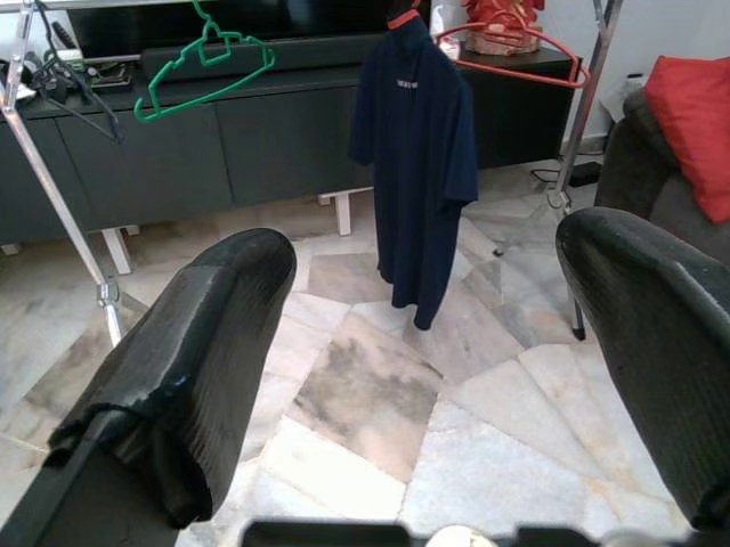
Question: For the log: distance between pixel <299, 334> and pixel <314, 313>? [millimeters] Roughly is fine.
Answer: 83

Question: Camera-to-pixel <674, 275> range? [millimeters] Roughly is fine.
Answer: 70

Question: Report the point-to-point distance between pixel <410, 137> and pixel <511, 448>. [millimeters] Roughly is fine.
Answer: 677

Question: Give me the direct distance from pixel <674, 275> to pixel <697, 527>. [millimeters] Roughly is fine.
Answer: 37

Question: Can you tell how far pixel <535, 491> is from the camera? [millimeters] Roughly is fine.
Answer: 886

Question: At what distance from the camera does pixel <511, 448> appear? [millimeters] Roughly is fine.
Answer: 957

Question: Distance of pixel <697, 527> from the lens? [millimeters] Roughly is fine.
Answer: 67

